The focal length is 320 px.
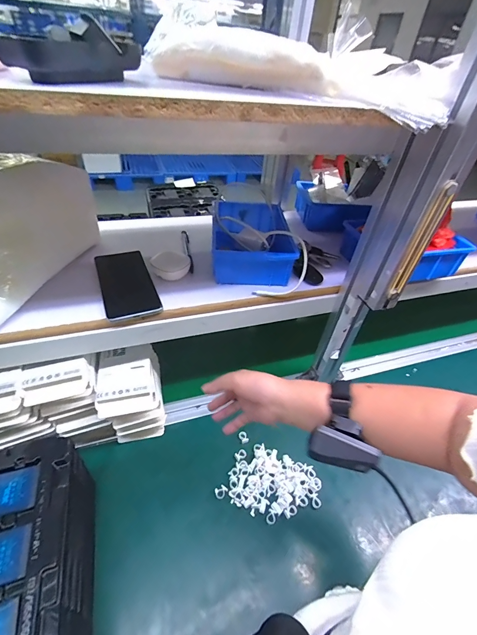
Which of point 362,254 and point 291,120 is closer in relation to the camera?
point 291,120

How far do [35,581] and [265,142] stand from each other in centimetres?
48.1

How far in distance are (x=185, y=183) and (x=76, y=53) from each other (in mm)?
798

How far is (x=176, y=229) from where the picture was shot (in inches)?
25.34

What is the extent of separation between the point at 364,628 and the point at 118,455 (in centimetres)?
42.4

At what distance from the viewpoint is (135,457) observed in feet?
1.66

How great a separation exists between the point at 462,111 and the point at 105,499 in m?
0.64

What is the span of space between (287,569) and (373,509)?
0.16 metres

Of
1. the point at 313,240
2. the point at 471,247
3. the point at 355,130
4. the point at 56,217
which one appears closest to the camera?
the point at 355,130

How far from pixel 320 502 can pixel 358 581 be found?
10.1 cm

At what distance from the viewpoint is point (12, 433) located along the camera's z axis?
46.0cm

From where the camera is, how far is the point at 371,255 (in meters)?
0.46

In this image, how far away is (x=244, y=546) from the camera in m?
0.45

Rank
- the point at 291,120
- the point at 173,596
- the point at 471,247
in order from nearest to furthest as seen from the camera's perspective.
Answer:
the point at 291,120 → the point at 173,596 → the point at 471,247

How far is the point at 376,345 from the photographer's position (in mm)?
790

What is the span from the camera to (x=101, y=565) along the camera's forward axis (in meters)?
0.42

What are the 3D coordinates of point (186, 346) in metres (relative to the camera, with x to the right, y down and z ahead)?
(-0.112, 0.061, 0.683)

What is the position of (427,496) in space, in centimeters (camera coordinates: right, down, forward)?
(30.8, 29.0, 52.2)

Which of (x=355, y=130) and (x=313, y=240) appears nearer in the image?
(x=355, y=130)

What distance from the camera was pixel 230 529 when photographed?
1.529ft

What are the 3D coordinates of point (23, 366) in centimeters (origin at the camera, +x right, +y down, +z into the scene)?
(-29.8, 6.7, 44.7)

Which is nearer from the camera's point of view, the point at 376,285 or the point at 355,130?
the point at 355,130

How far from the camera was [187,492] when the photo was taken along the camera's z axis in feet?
1.61
